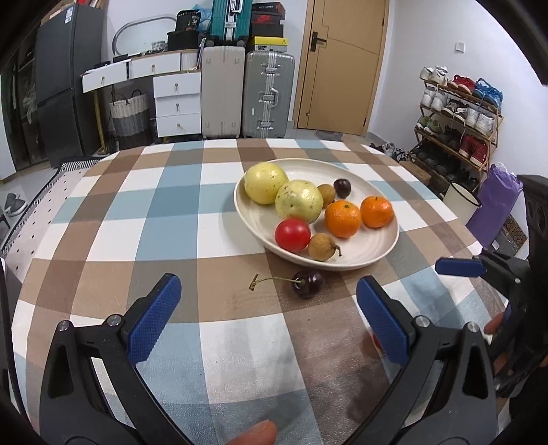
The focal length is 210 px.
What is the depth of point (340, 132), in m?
2.638
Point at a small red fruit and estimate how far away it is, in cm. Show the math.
Location: (291, 235)
Edges: (276, 228), (309, 241)
Span in pixels = √((309 - 276)² + (241 - 228)²) = 35 px
True span ≈ 4.1 cm
Depth = focal length × true span / span in pixels = 210 × 4.1 / 35 = 24.6 cm
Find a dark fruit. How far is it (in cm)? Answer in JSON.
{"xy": [309, 283], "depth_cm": 20.1}
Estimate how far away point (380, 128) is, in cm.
248.5
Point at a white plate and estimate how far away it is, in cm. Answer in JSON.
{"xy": [368, 246], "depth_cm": 27.4}
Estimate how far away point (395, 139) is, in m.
2.219
